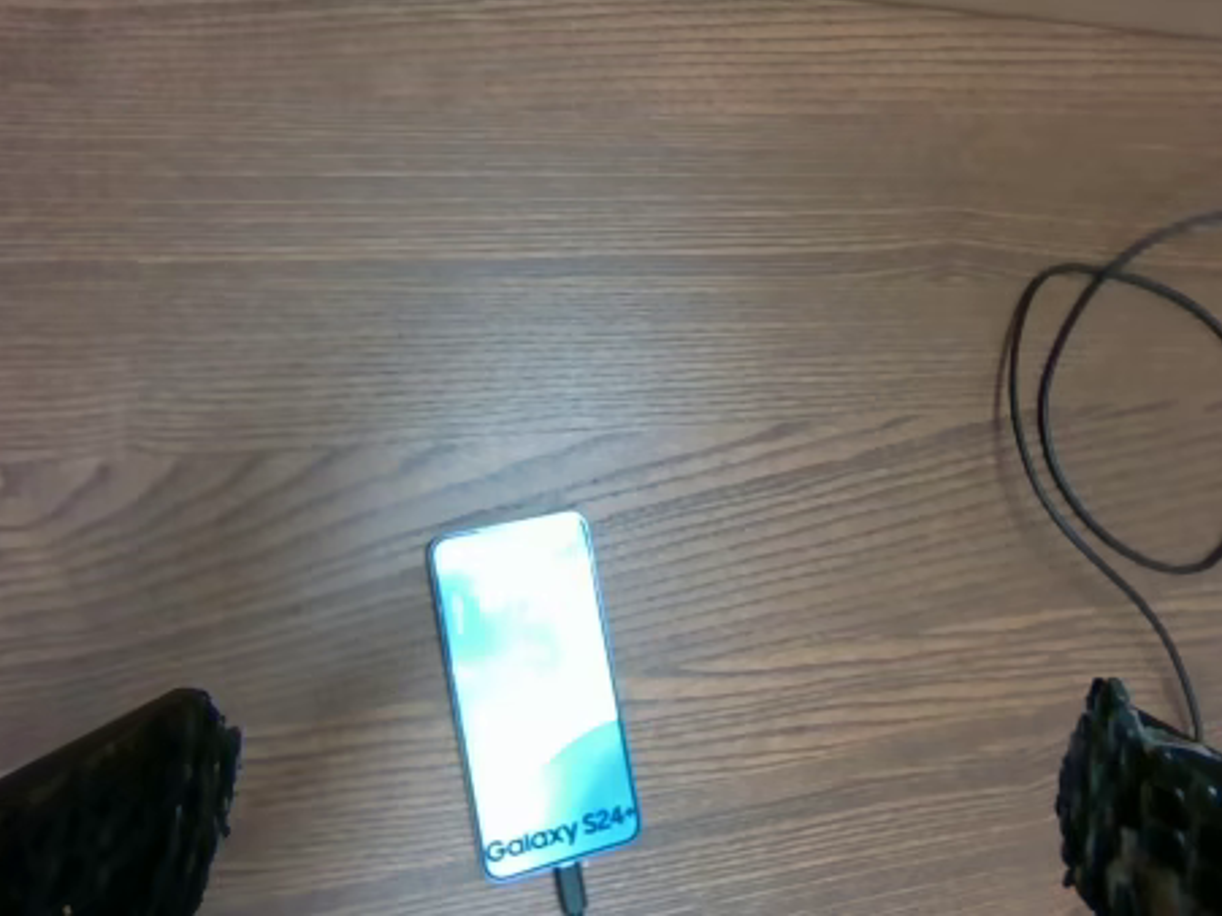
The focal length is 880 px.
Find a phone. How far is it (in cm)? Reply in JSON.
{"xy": [510, 573], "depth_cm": 41.5}
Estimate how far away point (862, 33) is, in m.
0.531
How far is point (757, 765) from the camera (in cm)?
44.7
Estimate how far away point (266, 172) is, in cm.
41.7
